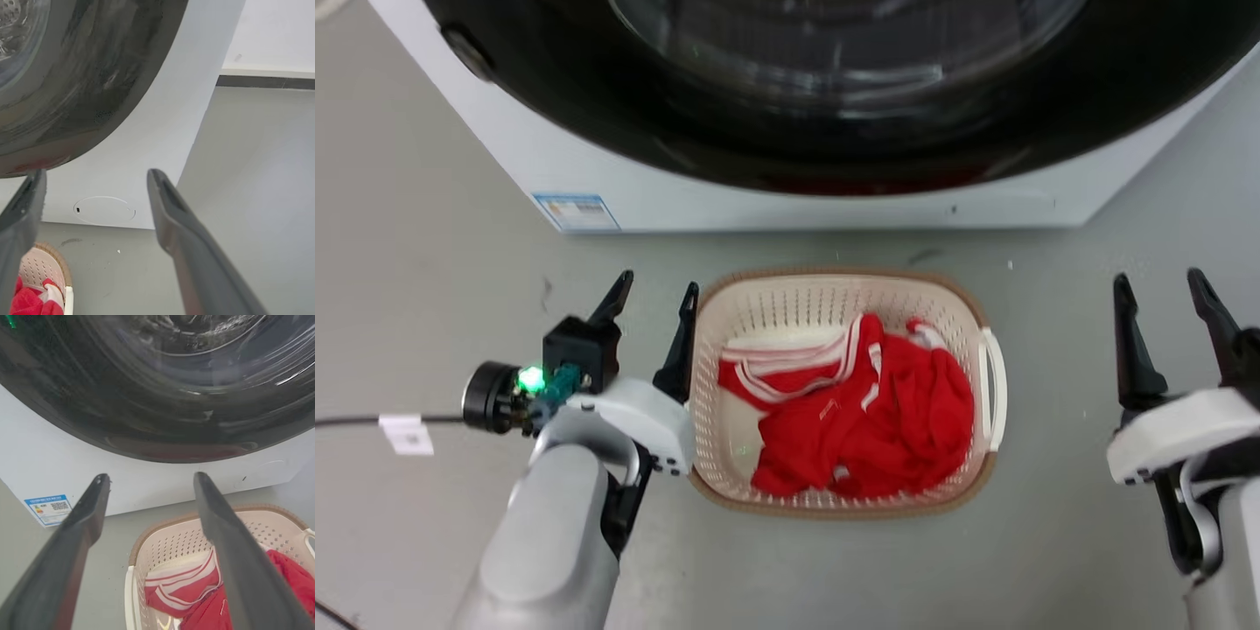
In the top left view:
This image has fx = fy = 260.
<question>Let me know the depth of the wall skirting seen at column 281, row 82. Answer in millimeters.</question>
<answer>1007 mm.</answer>
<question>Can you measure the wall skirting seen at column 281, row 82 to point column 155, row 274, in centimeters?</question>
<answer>82.0 cm.</answer>
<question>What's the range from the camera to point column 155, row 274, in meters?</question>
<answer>0.498 m.</answer>
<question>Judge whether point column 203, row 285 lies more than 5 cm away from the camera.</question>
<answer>Yes.</answer>
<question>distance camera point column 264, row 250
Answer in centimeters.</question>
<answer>58.1 cm.</answer>
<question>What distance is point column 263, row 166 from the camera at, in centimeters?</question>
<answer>75.0 cm.</answer>
